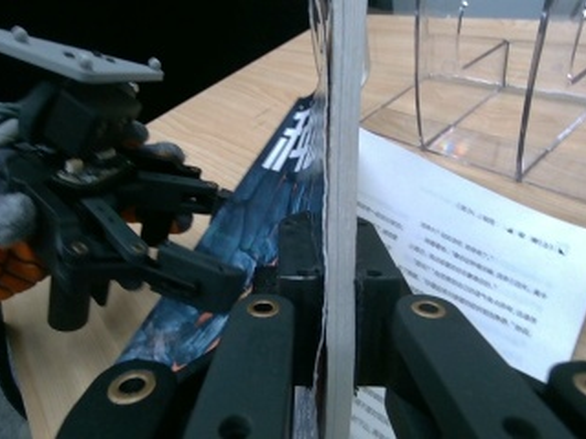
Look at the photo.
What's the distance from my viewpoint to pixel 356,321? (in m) 0.078 metres
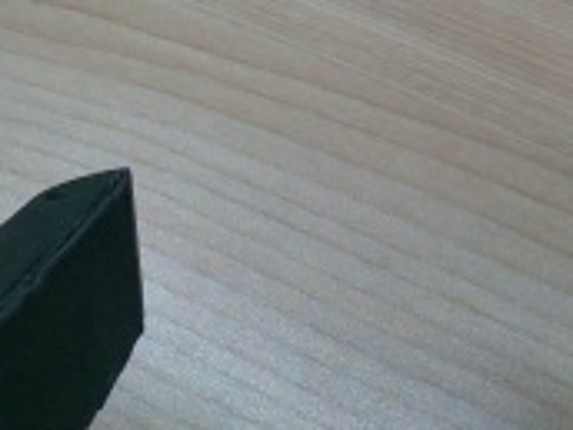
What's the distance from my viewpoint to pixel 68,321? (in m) 0.078 metres
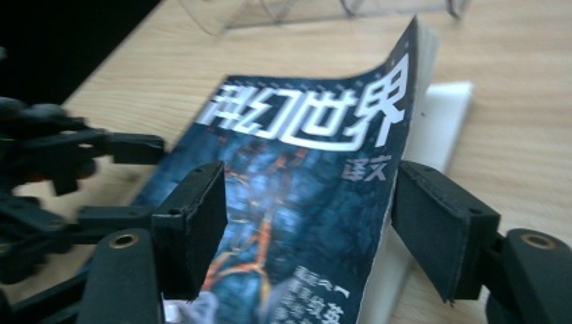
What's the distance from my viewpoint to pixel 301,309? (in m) 0.112 metres
